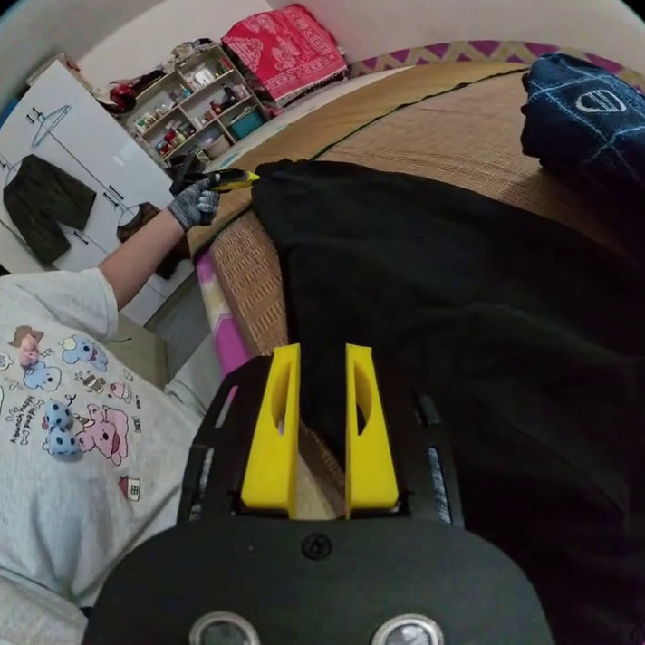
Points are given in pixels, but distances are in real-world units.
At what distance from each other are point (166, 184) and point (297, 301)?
96.85 inches

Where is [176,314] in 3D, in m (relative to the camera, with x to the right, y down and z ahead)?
(-1.519, -0.106, 2.421)

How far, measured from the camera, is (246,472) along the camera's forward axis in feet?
0.204

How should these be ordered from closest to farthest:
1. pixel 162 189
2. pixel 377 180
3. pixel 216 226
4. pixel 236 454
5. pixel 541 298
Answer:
pixel 236 454
pixel 541 298
pixel 377 180
pixel 216 226
pixel 162 189

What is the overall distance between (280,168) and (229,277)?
439 millimetres

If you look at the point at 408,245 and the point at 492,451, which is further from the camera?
the point at 408,245

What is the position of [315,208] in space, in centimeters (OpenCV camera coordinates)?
(-1.4, -22.3, 47.9)

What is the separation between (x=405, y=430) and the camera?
73 millimetres

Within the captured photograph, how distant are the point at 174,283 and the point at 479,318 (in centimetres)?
293.7

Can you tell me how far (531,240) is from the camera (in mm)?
236

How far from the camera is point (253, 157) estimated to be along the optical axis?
117.9cm

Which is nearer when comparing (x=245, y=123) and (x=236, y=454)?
(x=236, y=454)

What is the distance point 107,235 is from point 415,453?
2.850 m

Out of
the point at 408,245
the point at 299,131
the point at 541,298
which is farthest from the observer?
the point at 299,131

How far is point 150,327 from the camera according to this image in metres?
2.574

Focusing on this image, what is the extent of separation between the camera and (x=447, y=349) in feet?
0.729

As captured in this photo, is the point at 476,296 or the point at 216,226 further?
the point at 216,226

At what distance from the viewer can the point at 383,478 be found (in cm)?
6.0

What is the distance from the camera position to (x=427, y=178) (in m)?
0.387

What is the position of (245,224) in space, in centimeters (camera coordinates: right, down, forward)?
(-19.9, -25.6, 62.5)

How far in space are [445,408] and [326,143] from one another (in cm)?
87.4

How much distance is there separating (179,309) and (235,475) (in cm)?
278.4

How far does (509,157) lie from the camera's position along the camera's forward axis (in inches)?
13.75
